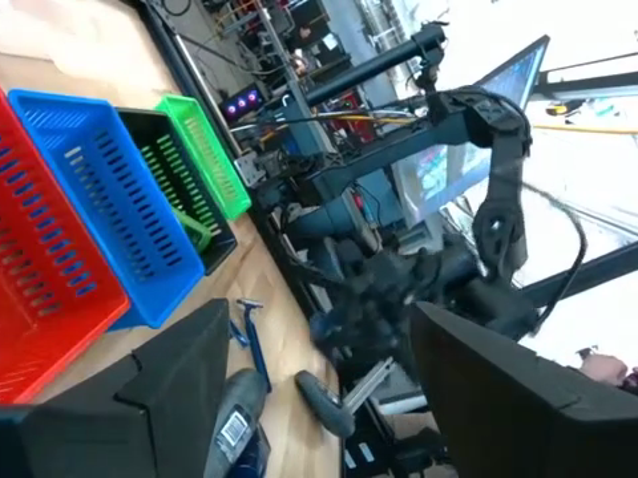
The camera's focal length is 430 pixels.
Question: Which vertical edge of the picture, right or left, is furthest from the black basket near column 149, row 125?
A. right B. left
Answer: A

Question: If this photo were printed on thin paper and viewed from the printed side, on which side would the black basket near column 149, row 125 be: right or left?
A. right B. left
Answer: B

